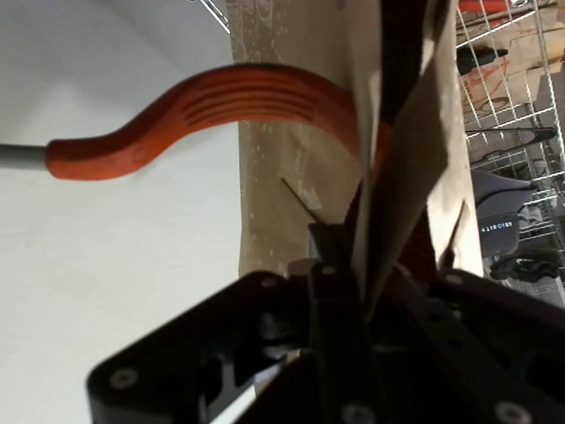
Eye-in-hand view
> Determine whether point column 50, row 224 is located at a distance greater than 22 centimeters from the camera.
Yes.
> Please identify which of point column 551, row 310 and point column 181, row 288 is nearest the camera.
Point column 551, row 310.
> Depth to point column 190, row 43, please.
Roughly 81.5 centimeters.
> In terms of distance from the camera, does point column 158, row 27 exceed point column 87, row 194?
Yes.
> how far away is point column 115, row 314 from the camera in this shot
Roughly 50.7 centimeters.
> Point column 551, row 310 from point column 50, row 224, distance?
Roughly 48.5 centimeters.
